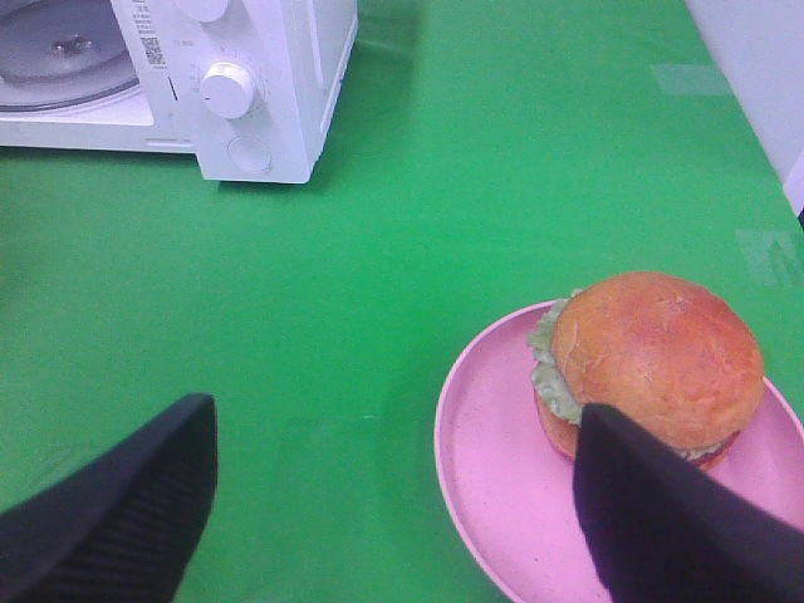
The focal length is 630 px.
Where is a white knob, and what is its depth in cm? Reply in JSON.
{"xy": [228, 84], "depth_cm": 43.9}
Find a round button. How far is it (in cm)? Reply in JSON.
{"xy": [249, 153], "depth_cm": 50.0}
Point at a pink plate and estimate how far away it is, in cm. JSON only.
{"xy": [506, 483], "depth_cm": 36.1}
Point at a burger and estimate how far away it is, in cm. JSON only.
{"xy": [646, 344], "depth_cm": 30.4}
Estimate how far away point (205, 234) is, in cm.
50.1
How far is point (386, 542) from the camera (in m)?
0.344
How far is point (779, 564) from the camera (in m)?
0.070
